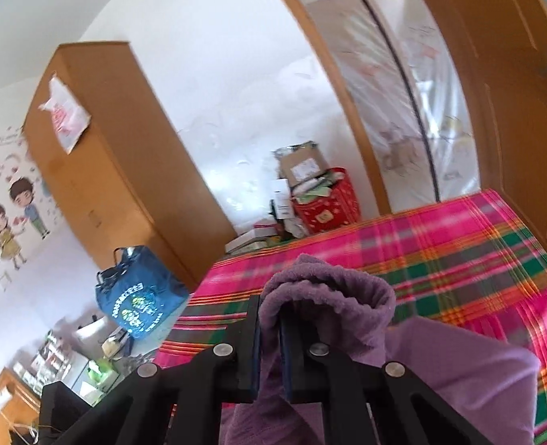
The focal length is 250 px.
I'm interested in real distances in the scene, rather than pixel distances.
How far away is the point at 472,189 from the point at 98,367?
239.2 centimetres

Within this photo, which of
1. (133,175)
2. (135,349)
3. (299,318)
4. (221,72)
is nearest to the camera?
(299,318)

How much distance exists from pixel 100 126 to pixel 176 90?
569 mm

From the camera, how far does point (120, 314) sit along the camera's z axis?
72.0 centimetres

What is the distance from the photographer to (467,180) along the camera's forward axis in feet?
4.533

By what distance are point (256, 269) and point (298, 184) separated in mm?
788

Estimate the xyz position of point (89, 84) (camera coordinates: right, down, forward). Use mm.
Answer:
(-927, -722, 843)

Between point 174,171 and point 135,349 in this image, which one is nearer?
point 135,349

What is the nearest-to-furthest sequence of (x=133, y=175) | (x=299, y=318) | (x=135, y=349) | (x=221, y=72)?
(x=299, y=318) → (x=135, y=349) → (x=133, y=175) → (x=221, y=72)

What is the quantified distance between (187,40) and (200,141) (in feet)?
2.216

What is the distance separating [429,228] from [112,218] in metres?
1.384

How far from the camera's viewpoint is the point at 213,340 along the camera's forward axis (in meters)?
0.432

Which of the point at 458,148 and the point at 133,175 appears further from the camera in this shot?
the point at 458,148

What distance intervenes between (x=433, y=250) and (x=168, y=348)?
22.61 inches

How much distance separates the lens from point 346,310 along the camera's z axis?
9.1 centimetres

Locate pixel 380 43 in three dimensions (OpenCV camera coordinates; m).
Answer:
(0.663, -1.122, 1.117)

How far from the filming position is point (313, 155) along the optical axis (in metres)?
1.234

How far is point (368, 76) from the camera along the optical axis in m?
1.257

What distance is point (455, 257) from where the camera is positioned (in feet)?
1.064

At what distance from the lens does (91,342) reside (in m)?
1.036

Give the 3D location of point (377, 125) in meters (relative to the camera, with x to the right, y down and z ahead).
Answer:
(0.668, -0.628, 1.398)

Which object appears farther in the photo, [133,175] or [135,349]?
[133,175]

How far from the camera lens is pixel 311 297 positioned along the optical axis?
3.72 inches
